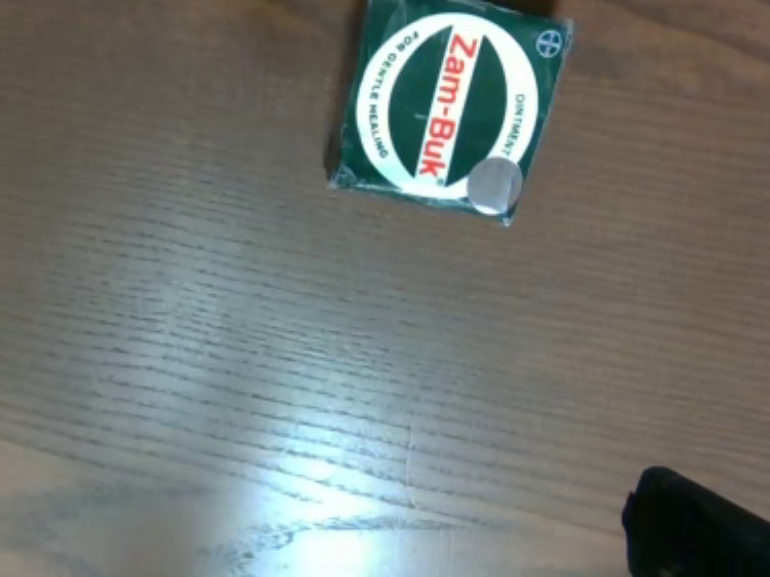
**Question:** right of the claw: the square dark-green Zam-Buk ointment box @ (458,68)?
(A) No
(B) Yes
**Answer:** B

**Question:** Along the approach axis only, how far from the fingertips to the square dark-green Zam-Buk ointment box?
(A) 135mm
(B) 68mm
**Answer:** A

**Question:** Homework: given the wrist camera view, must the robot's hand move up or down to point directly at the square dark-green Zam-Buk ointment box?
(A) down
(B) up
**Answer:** B

